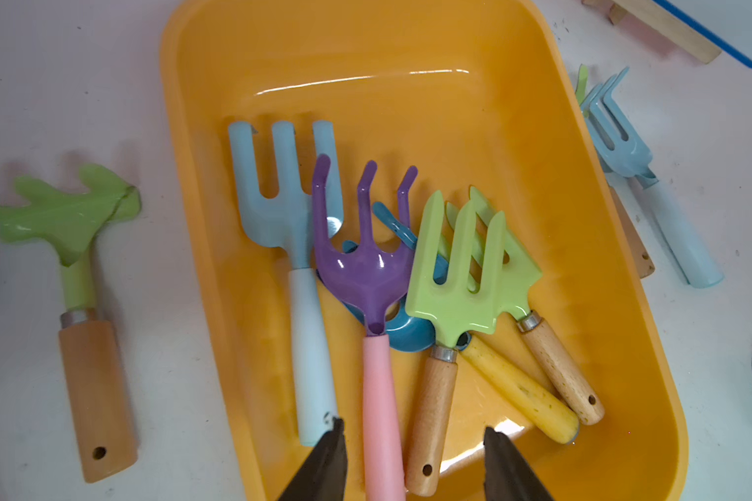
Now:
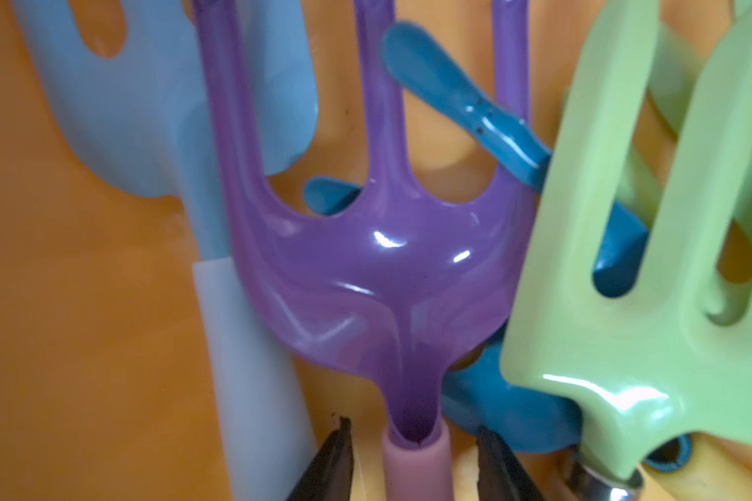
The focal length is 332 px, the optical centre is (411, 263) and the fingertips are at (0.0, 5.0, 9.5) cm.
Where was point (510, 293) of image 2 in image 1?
[407, 282]
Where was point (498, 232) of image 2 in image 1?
[402, 262]
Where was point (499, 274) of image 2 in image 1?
[403, 277]
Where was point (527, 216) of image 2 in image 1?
[411, 257]
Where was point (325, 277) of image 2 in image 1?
[346, 276]
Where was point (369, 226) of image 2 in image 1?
[362, 258]
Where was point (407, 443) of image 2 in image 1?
[373, 334]
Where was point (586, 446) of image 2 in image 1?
[436, 337]
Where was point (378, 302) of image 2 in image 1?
[363, 283]
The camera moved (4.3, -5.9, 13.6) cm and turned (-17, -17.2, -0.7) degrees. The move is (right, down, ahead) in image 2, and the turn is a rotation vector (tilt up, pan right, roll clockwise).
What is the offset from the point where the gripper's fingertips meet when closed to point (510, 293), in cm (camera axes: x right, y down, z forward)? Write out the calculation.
In image 1: (407, 282)
Lens distortion: small
Corrected for the turn = (407, 282) rotated by (17, 17.2, 0.7) degrees = (512, 180)
Parallax in y = 180 − 293 = -113 px
Pixels from centre = 180 − 263 = -83 px
Depth = (focal length × move down − pixels from centre × move ahead) / parallax = (332 × (-5.9) − (-83) × 13.6) / (-113) = (-1958.8 − (-1128.8)) / (-113) = -830 / (-113) = 7.3 cm
Right of the camera = (x − centre x) × depth / focal length = (510 − 411) × 7.3 / 332 = 2.2 cm
Down from the camera = (y − centre y) × depth / focal length = (293 − 263) × 7.3 / 332 = 0.7 cm
Offset = (right, down, depth) − fingertips = (2.2, 0.7, 7.3) − (0.0, 5.0, 9.5) = (2.2, -4.3, -2.2) cm
If I closed now, would that point be between the fingertips? no
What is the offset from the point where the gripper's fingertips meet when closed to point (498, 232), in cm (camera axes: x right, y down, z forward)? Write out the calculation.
In image 1: (402, 262)
Lens distortion: small, but non-square pixels can throw off triangulation
Estimated depth ≈ 8.0 cm
Right of the camera = (x − centre x) × depth / focal length = (498 − 411) × 8.0 / 332 = 2.1 cm
Down from the camera = (y − centre y) × depth / focal length = (232 − 263) × 8.0 / 332 = -0.7 cm
Offset = (right, down, depth) − fingertips = (2.1, -0.7, 8.0) − (0.0, 5.0, 9.5) = (2.1, -5.7, -1.5) cm
If I closed now, would that point be between the fingertips? no
